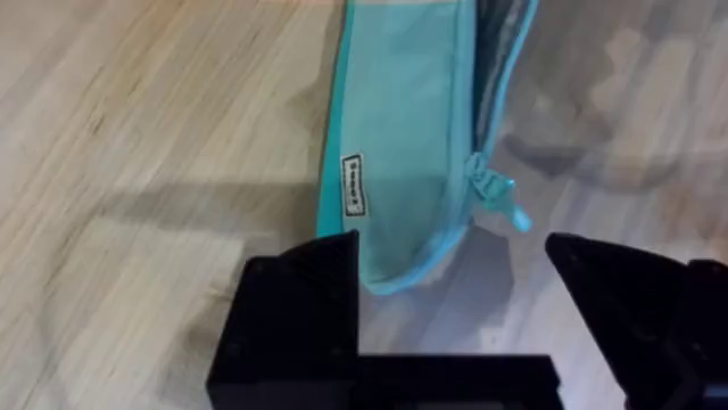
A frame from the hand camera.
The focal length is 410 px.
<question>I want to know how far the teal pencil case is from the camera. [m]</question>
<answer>0.20 meters.</answer>
